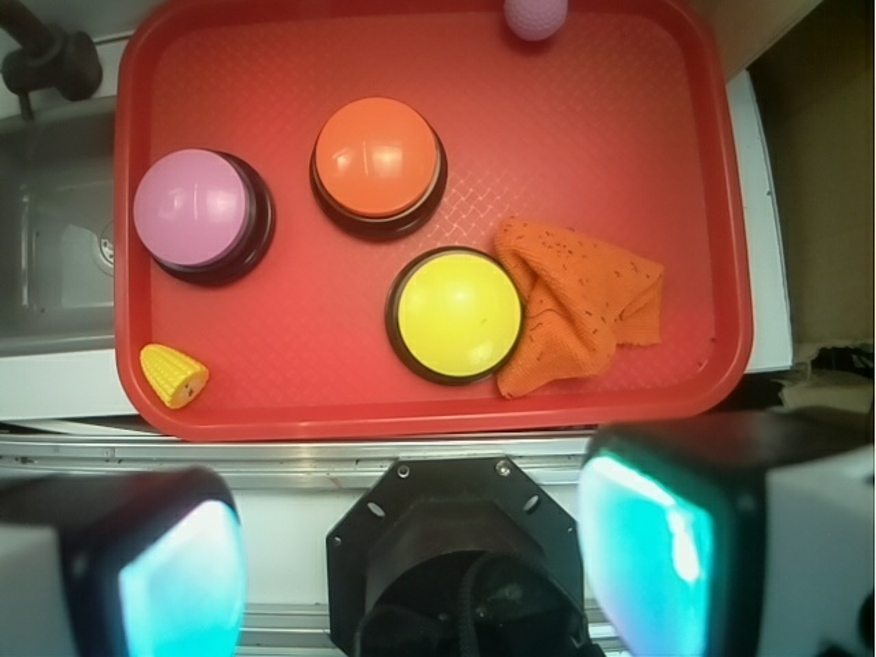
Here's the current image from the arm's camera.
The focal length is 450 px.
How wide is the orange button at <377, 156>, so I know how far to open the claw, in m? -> 0.078 m
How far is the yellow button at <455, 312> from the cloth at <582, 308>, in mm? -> 79 mm
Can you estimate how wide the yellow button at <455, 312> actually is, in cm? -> 8.2 cm
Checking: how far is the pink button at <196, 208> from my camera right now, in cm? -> 26.1 cm
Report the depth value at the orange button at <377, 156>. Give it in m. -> 0.267 m
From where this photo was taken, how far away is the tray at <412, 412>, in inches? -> 11.2 in
